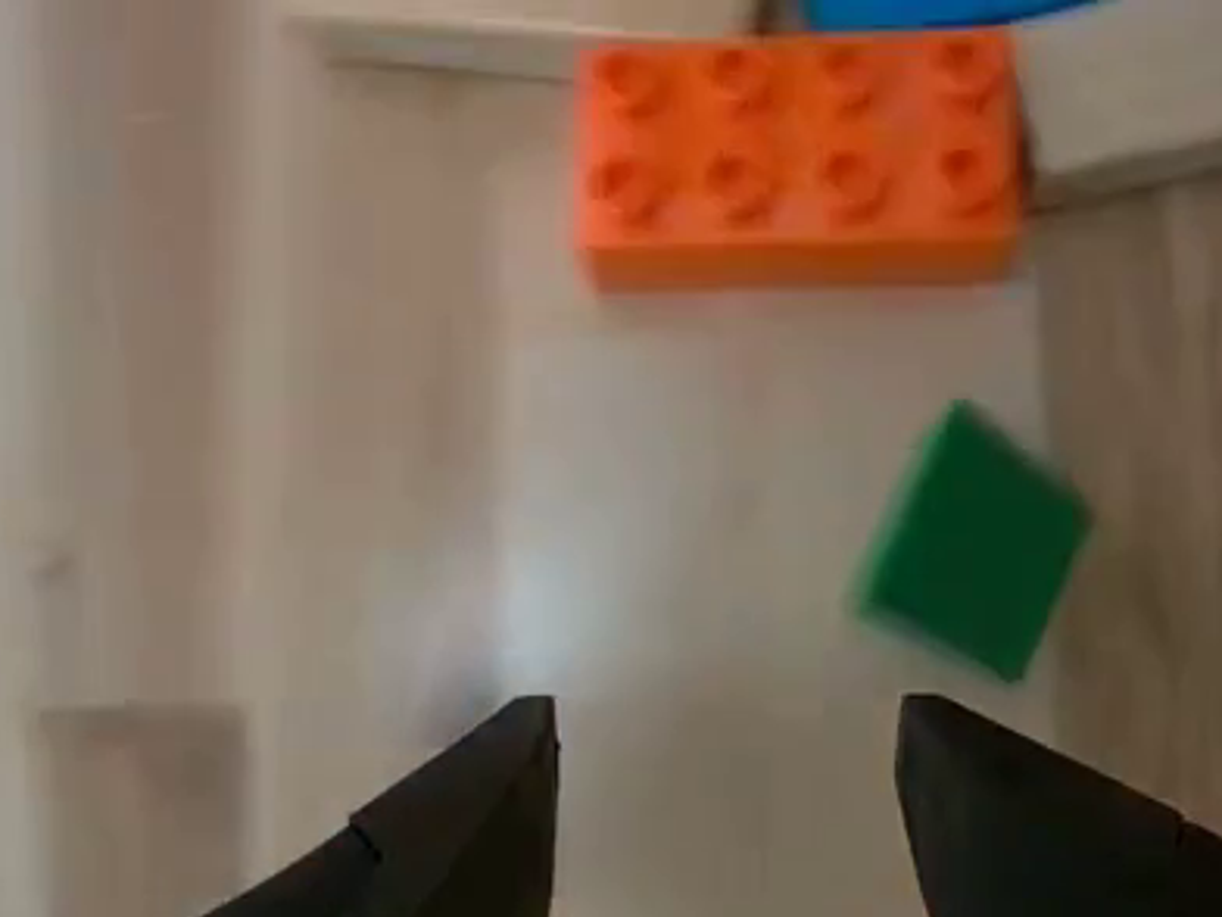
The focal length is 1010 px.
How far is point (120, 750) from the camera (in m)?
0.170
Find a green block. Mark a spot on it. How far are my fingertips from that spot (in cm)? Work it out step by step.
Where the fingertips would meet: pixel (726, 747), depth ≈ 11.0 cm
Green block: pixel (971, 538), depth ≈ 14.0 cm
Ahead = object depth - fingertip depth = 14.0 - 11.0 = 3.0 cm
Right of the fingertips ≈ 3.7 cm
Down from the fingertips ≈ -2.4 cm
Distance = sqrt(ahead^2 + right^2 + down^2) = sqrt(3.0^2 + 3.7^2 + (-2.4)^2) = 5.3 cm
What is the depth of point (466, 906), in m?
0.070
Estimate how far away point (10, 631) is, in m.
0.173
